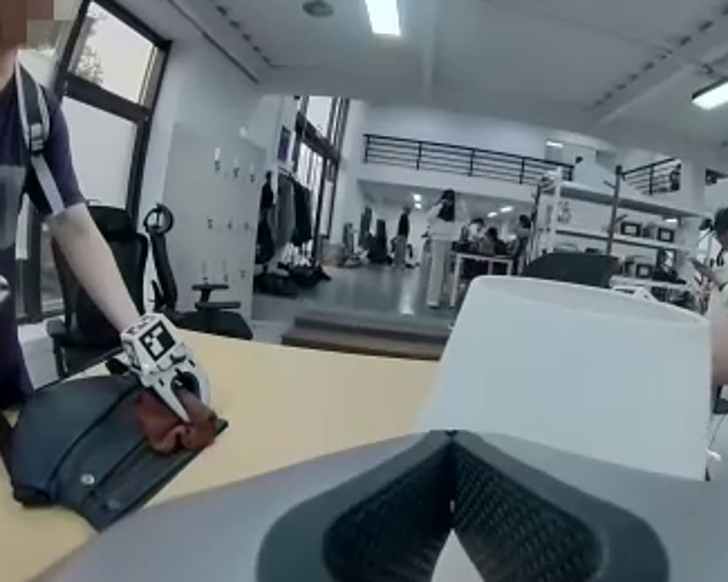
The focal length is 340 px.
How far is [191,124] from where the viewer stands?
263.6 cm

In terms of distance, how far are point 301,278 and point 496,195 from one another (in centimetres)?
292.4

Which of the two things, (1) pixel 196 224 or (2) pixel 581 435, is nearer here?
(2) pixel 581 435

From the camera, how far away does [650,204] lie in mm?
2517

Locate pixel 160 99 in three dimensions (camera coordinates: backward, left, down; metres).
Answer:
(-2.446, 1.744, -1.511)

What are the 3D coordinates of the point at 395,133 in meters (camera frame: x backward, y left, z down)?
(-4.709, -0.400, -2.345)

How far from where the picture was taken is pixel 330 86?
3361mm

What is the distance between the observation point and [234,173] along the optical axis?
272.9 centimetres

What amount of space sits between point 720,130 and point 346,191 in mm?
5073

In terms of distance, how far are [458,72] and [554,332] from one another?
360.6 cm

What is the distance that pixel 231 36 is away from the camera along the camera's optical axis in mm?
2623

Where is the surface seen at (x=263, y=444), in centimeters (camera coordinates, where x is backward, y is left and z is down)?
(-58.6, 18.4, 27.0)

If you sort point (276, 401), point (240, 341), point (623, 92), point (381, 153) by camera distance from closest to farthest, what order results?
point (276, 401) < point (240, 341) < point (623, 92) < point (381, 153)

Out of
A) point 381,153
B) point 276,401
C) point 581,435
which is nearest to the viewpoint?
point 581,435

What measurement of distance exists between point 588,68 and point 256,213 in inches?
131.51

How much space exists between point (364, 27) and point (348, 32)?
7.34 inches

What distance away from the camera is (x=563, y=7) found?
156.7cm

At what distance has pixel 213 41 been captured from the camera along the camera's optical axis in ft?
8.133

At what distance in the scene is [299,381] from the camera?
85.8 cm

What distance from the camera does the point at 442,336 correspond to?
329.9 centimetres

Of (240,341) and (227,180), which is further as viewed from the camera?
(227,180)

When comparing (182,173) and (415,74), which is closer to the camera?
(182,173)

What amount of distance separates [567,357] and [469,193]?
4.796 m
